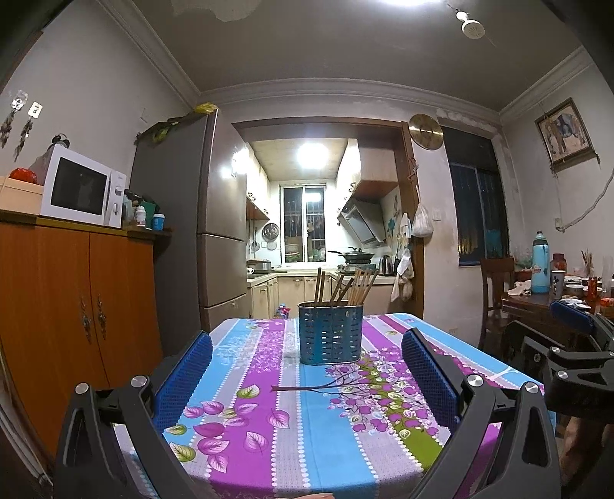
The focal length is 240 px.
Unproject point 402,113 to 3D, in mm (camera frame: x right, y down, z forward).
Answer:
(855, -1323, 1675)

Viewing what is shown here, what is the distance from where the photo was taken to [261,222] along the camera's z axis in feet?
12.571

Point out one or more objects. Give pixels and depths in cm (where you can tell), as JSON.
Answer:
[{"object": "floral tablecloth", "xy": [307, 422], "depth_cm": 30.3}, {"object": "orange wooden cabinet", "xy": [77, 307]}]

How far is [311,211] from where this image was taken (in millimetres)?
4006

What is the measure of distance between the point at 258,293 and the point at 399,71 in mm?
2407

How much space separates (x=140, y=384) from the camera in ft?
0.203

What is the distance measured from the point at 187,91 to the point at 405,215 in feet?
7.130

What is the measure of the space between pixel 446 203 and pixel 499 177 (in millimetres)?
1008

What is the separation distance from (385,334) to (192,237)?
93.2cm

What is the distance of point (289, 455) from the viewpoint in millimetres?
227

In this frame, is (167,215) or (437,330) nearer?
(437,330)

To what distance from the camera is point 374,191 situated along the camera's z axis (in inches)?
89.68

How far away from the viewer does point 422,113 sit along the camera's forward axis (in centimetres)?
167.1

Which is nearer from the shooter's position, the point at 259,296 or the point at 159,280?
the point at 159,280

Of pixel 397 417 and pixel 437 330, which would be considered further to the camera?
pixel 437 330

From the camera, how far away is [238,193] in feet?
4.657

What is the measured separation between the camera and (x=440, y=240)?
1.663 metres

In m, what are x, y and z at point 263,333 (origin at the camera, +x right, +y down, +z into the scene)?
(-0.141, 0.237, 0.752)
